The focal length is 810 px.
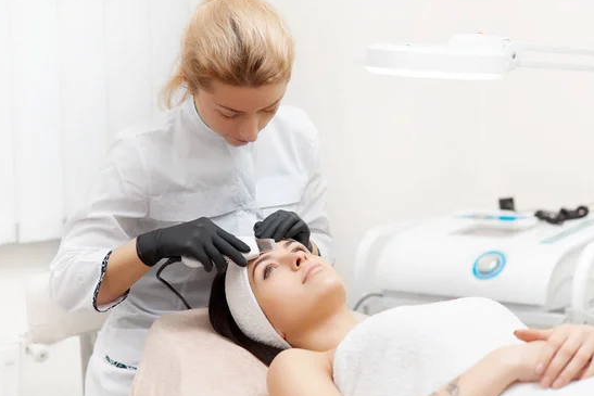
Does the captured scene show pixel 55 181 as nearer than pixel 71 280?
No

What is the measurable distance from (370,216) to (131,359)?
104 centimetres

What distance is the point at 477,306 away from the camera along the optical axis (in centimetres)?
127

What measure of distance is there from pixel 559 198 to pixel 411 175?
0.45 metres

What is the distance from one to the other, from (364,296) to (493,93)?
73cm

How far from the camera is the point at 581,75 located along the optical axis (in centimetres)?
207

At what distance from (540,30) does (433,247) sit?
0.71 metres

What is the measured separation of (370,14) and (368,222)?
0.63 m

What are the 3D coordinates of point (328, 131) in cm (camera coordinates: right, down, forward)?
(10, -21, 256)

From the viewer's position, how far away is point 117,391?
1.63 meters

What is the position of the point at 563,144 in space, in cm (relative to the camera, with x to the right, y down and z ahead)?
(69, -14, 211)

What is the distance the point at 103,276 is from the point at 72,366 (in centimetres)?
79

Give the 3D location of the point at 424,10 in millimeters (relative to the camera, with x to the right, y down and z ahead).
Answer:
(362, -535, 2311)

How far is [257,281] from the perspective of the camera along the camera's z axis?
150 centimetres

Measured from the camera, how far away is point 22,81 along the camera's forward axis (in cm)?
224

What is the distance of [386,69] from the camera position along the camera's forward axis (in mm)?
1314

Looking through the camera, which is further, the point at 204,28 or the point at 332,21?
the point at 332,21

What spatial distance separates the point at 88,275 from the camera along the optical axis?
5.13 ft

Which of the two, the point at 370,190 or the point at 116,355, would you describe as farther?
the point at 370,190

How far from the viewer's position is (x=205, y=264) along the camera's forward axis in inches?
57.5

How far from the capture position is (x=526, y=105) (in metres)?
2.17
